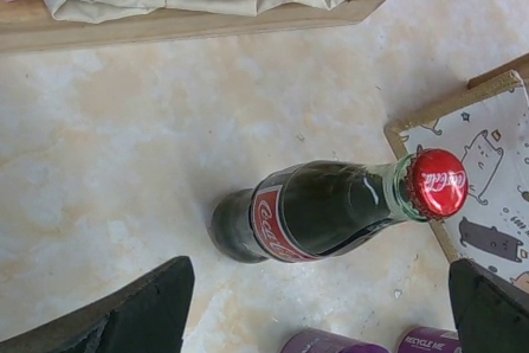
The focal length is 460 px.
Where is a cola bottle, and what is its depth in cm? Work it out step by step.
Location: (316, 210)
Edges: (330, 161), (347, 251)
Size in the image = sqrt((347 - 330)^2 + (251 - 161)^2) = 92 px
Actual size: about 4.7 cm
Distance = focal length * actual size / size in the image = 460 * 4.7 / 92 = 23.5 cm
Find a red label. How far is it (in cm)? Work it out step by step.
Location: (271, 237)
Edges: (259, 191), (293, 261)
Size in the image = sqrt((293 - 259)^2 + (261 - 191)^2) = 78 px
Actual size: about 4.6 cm
Distance = focal length * actual size / size in the image = 460 * 4.6 / 78 = 27.1 cm
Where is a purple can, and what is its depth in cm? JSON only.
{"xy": [428, 352], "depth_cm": 40.1}
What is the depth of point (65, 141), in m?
0.338
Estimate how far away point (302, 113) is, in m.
0.428
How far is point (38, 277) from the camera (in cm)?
32.2
